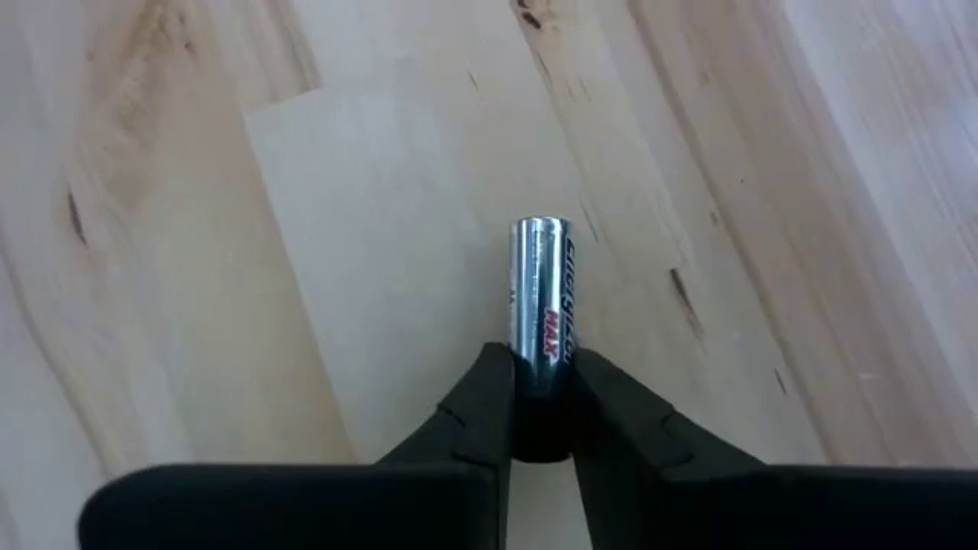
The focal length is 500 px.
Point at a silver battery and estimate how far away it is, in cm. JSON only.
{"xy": [541, 239], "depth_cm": 9.2}
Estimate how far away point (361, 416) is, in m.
0.10
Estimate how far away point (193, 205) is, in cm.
10.1
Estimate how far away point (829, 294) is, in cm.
10.4
